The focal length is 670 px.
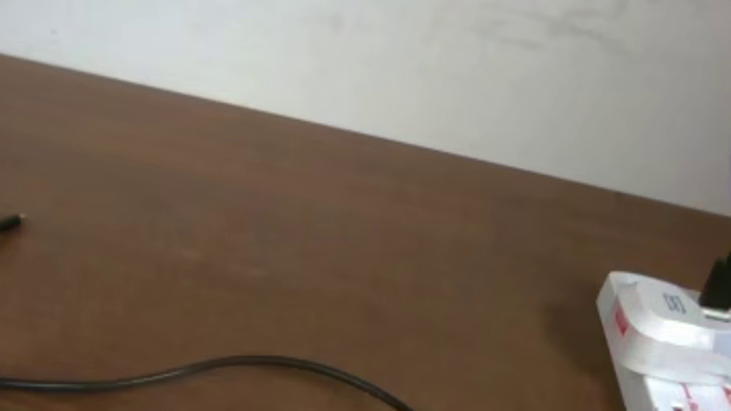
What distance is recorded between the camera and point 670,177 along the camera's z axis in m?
0.628

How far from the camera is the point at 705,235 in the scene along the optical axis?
0.598 m

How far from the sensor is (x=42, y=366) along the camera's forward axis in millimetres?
310

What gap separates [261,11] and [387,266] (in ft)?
0.907

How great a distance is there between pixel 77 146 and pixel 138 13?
6.50 inches

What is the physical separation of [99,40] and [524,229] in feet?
1.394

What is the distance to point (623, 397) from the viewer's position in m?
0.386

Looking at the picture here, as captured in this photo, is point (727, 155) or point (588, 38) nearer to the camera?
point (588, 38)

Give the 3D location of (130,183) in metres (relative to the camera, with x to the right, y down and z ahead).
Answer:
(-0.171, -0.016, 0.472)

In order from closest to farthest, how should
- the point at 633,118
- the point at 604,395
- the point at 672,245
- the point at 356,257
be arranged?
the point at 604,395 < the point at 356,257 < the point at 672,245 < the point at 633,118

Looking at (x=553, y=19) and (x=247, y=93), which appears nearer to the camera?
(x=553, y=19)

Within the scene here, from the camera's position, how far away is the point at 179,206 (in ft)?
1.513

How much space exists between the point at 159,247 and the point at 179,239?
1.6cm

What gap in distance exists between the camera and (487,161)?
63.7 centimetres

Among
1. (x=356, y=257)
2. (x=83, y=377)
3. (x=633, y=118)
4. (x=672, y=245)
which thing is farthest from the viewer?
(x=633, y=118)

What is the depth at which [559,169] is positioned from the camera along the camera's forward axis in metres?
0.635

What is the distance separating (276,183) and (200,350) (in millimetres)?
197

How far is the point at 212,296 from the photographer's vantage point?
0.384 metres

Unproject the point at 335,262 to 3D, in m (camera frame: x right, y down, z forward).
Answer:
(-0.021, 0.037, 0.443)

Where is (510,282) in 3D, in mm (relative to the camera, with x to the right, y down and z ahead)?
(98, 52, 466)

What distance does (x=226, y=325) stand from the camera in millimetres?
365

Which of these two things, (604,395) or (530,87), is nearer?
(604,395)

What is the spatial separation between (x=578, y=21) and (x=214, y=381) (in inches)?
16.69
